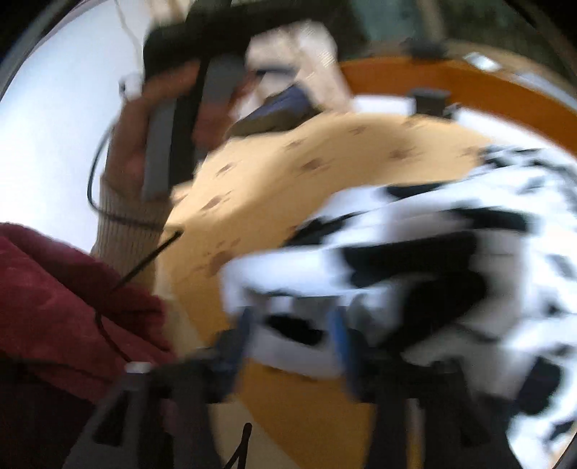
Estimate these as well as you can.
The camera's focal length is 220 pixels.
Relative to the camera, the surface at (297, 415) sits at a depth of 11 cm.
Between the surface at (410, 136) and the surface at (245, 382), the distance is 44 cm.
The surface at (251, 241) lies at roughly 25 cm from the camera.
The camera sees the surface at (410, 136) at a depth of 33 cm.
The surface at (348, 68) and the surface at (251, 241) are 54 cm apart.
